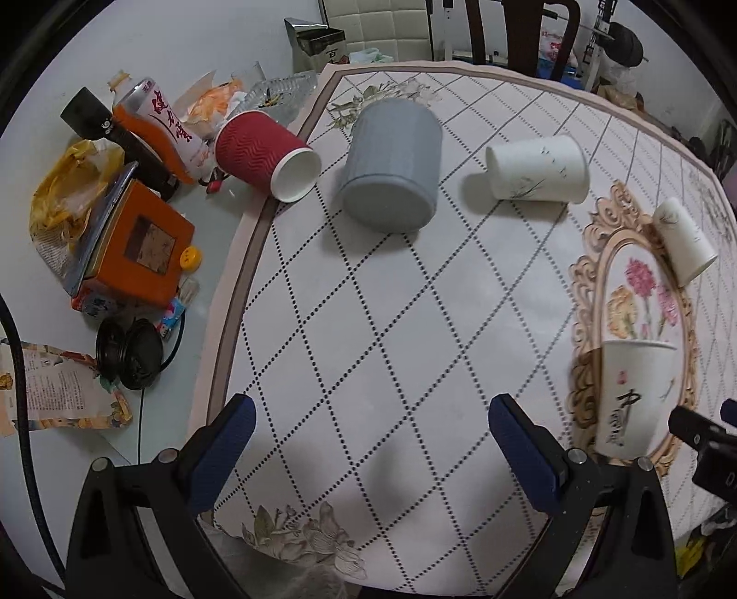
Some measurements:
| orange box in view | Yes |
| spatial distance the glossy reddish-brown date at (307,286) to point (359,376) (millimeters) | No glossy reddish-brown date visible |
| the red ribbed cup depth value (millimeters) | 223 |
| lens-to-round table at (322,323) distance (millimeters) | 233 |
